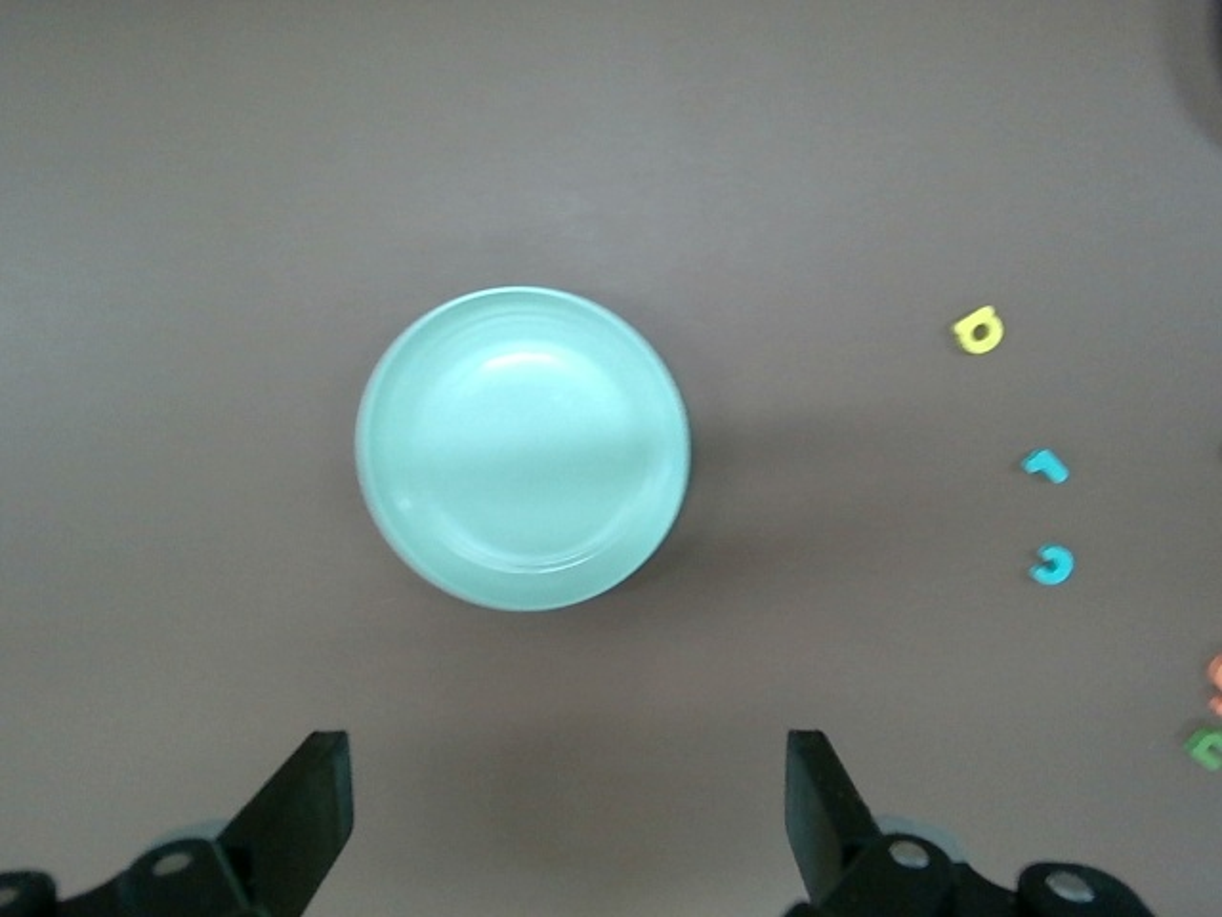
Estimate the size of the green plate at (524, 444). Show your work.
Physical span ≈ 19.9 cm
Opposite edges: (405, 331), (639, 565)
Span in pixels = √((639 - 405)² + (565 - 331)²) = 331 px
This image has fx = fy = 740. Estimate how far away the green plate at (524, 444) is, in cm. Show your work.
Distance = focal length · physical span / span in pixels = 740 · 19.9 / 331 = 44.5 cm
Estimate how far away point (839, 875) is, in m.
0.11
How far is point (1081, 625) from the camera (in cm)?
49.0
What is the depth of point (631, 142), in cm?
43.7
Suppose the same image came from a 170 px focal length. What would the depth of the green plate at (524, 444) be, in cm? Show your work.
Distance = focal length · physical span / span in pixels = 170 · 19.9 / 331 = 10.2 cm
